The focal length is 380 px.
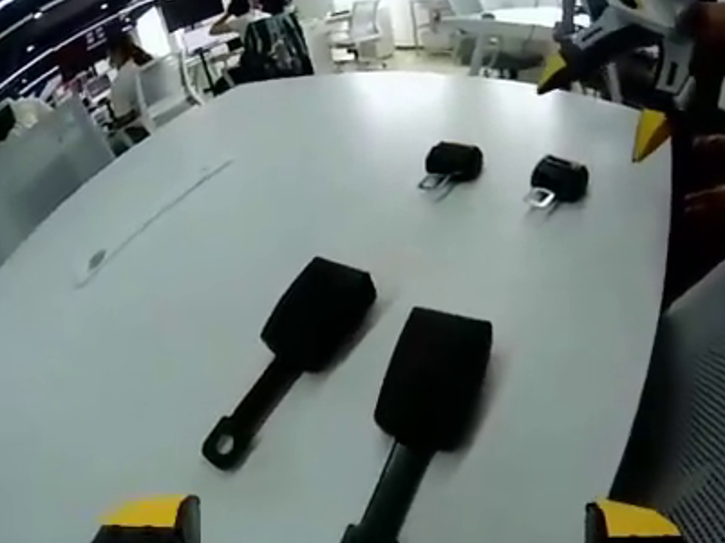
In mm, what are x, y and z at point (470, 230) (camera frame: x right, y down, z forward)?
(89, -35, 307)

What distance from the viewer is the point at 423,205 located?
1.127ft

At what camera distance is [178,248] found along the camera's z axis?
380mm

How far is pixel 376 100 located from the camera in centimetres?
58.6

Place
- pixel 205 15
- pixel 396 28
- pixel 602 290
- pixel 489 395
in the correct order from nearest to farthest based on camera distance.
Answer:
pixel 489 395, pixel 602 290, pixel 205 15, pixel 396 28

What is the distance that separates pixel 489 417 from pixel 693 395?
0.132 metres

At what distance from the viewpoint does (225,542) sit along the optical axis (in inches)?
6.47

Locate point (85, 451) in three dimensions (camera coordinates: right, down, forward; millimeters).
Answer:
(-223, 132, 219)

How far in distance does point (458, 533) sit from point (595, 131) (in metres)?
0.495

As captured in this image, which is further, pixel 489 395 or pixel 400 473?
pixel 489 395

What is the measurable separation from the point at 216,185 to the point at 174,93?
184.8 cm

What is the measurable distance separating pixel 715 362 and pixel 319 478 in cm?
24.3

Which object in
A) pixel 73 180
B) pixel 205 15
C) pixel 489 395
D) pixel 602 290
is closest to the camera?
pixel 489 395

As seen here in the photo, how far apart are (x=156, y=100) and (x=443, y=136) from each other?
1982 mm

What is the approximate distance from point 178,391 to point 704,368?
35.3 centimetres

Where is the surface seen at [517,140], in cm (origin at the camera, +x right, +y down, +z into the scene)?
(18.2, -16.2, 41.5)

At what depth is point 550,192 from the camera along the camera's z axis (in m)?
0.325

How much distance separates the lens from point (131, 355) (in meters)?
0.281

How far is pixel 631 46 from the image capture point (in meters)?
0.236

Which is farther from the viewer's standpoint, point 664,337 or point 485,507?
point 664,337

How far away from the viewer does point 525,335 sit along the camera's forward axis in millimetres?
226

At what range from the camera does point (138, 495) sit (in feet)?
0.624
